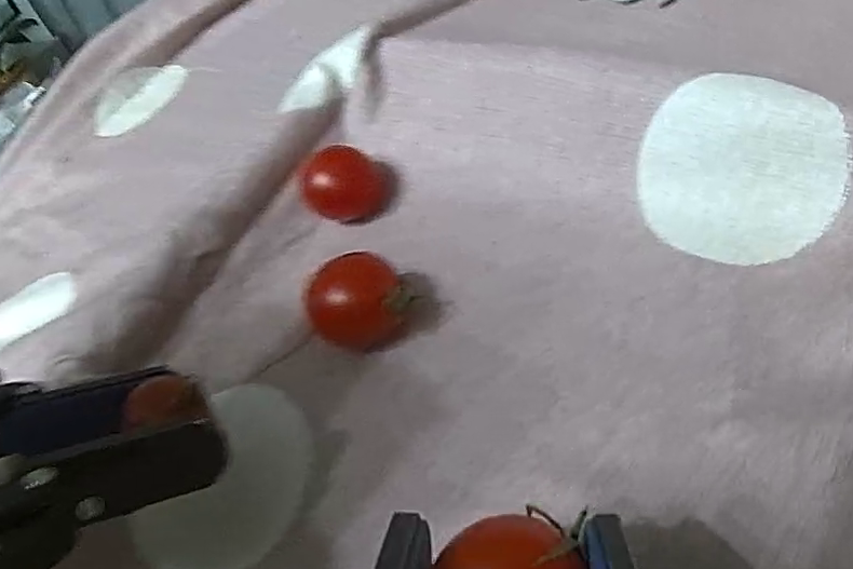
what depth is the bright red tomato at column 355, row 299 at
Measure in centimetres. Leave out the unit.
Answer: 19.1
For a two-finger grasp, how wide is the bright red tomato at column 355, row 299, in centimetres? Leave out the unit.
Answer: 3.1
